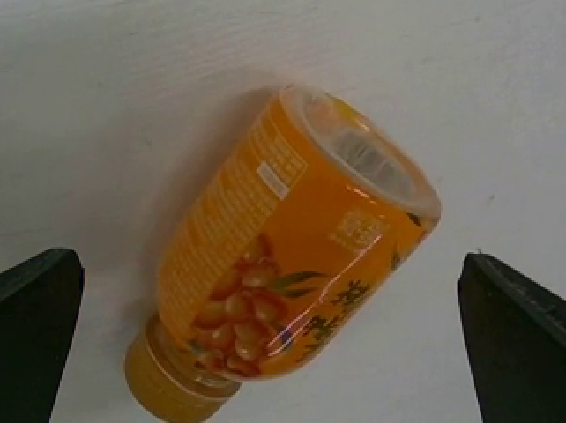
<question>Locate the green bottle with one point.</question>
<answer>I'd need a view that shows the green bottle, and this one doesn't.</answer>
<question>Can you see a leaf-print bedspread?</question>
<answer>No</answer>
<question>Teleop here, how wide is the orange bottle seen at (279, 254) so I can set the jaws? No need to be exact.</question>
<answer>Something like 2 in.</answer>
